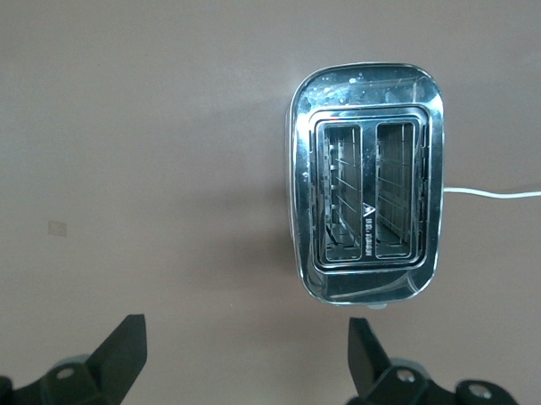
Out of the toaster located at (370, 207) and point (134, 141), which is closer in? -> toaster located at (370, 207)
Work out how far point (183, 77) is from the camera's viewpoint. Measure in cm. A rough figure will do. Digits only. -> 50
From where this photo was taken, how far away is point (120, 101) (cm)? A rough figure will do. Digits only. -> 51
What's the distance to point (493, 174) from the camera position (cm)? A rough figure will do. Digits only. -> 52
What distance separates point (493, 182) from the camera (cm)? A rough figure will do. Digits only. -> 53
Point (479, 10) — depth (cm)? A rough figure will do. Digits only. -> 48
What's the straight distance from point (493, 174) over to the toaster located at (370, 207) (cm)? A rough figure will do. Digits only. -> 30
